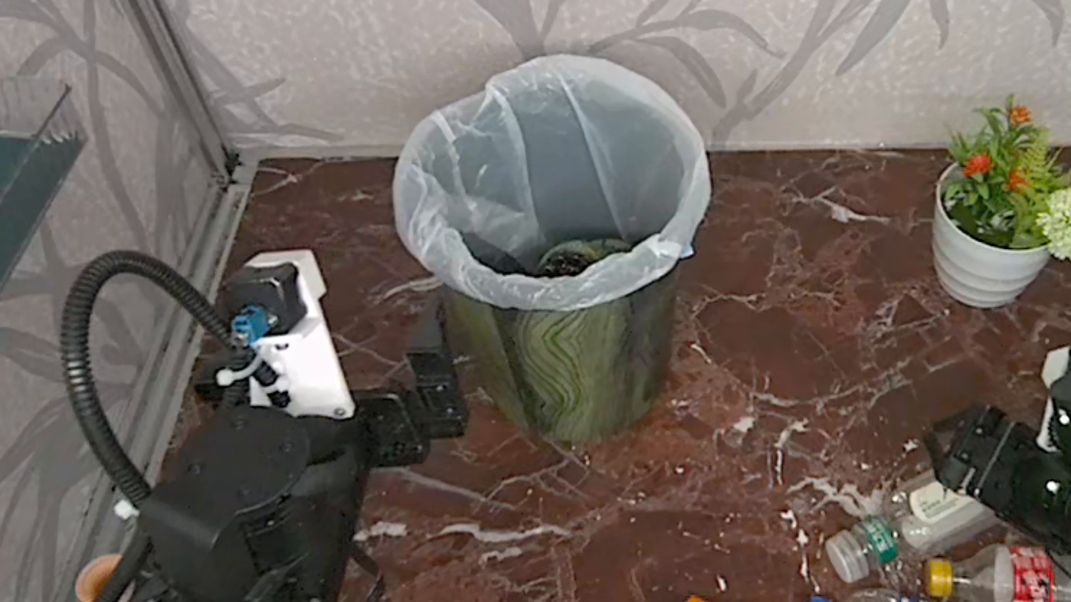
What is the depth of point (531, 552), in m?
0.93
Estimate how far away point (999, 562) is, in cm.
90.6
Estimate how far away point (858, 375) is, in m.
1.04
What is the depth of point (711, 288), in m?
1.11
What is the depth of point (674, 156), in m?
0.88
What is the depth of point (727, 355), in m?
1.06
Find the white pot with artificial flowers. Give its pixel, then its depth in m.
(1008, 200), 0.995 m
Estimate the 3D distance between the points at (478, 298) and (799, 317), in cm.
41.1
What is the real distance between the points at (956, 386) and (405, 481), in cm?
53.4
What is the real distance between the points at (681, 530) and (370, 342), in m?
0.37
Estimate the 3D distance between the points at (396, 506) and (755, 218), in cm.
48.2
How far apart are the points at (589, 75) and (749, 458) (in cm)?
37.8
